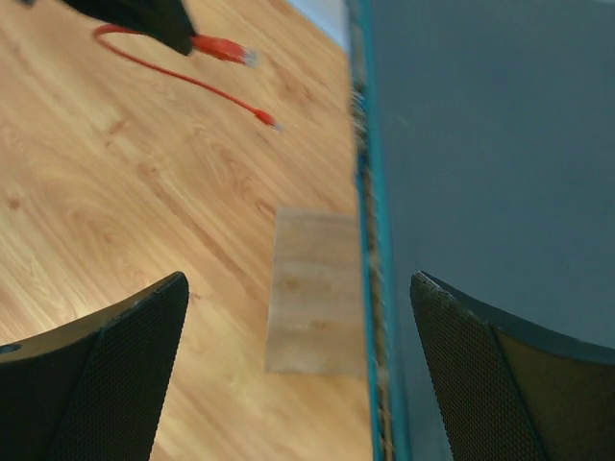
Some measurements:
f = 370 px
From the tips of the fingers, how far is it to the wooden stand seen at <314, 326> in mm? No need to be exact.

348 mm.

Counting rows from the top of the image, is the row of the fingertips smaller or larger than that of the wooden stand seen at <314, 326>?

The row number is smaller for the fingertips.

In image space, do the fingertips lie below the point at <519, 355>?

No.

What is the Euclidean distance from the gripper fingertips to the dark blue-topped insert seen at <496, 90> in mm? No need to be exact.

My estimate: 226 mm.

